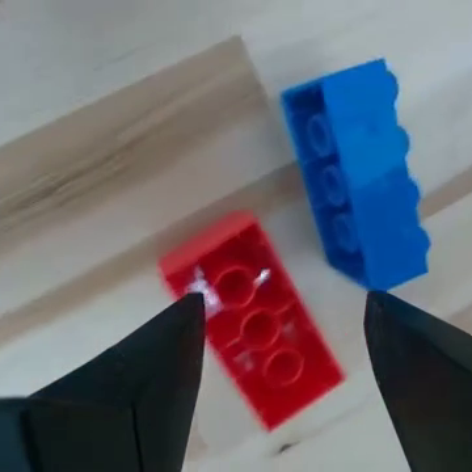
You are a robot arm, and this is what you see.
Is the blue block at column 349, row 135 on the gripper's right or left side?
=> Right, I think.
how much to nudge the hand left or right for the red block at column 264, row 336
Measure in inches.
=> From here, 0.2 inches to the left.
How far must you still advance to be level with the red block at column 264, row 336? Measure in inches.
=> Close to 0.6 inches.
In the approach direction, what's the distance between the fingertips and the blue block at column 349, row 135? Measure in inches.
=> Around 0.7 inches forward.
